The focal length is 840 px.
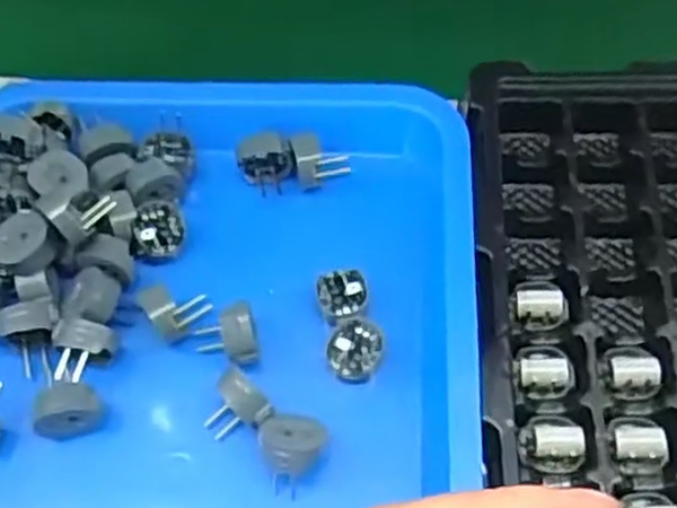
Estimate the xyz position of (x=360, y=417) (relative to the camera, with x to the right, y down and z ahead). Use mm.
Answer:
(10, 74, 382)

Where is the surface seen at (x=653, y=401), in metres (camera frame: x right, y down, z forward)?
(0.138, 0.064, 0.360)

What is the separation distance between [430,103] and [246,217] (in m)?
0.112

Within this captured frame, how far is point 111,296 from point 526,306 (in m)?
0.195

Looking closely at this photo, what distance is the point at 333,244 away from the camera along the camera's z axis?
1.373ft

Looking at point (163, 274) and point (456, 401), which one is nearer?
point (456, 401)

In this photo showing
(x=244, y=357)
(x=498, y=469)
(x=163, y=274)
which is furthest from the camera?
(x=163, y=274)

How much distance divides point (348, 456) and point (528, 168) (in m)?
0.176

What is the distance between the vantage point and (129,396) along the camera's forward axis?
0.397m

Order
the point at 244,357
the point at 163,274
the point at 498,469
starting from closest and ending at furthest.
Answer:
the point at 498,469
the point at 244,357
the point at 163,274

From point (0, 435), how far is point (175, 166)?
15.1cm

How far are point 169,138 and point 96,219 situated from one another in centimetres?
7.1

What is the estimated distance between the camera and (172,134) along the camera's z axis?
17.74 inches

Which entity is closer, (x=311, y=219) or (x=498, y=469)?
(x=498, y=469)

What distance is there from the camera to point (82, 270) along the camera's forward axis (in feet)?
1.337

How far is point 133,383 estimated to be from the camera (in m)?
0.398

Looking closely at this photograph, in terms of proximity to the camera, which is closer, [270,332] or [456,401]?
[456,401]

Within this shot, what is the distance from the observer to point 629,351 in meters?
0.379

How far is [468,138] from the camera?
1.363ft

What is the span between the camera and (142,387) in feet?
1.305

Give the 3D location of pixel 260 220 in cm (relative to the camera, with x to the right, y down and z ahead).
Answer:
(-4.0, -1.7, 43.0)

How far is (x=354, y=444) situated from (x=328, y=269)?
0.280 ft

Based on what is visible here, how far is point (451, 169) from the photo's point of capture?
409 mm
